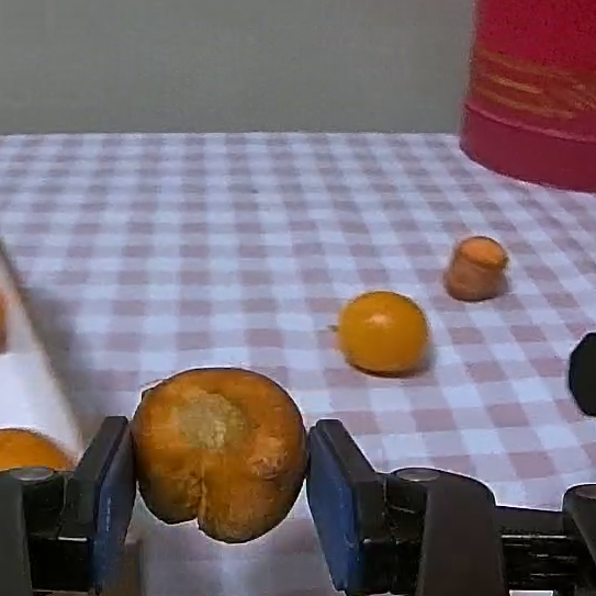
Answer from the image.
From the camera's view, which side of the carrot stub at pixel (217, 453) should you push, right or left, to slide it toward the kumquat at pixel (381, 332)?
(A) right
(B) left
(B) left
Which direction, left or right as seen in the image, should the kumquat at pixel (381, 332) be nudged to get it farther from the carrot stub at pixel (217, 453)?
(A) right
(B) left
(A) right
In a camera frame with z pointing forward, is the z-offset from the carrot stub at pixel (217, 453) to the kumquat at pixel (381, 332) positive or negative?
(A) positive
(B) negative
(A) positive
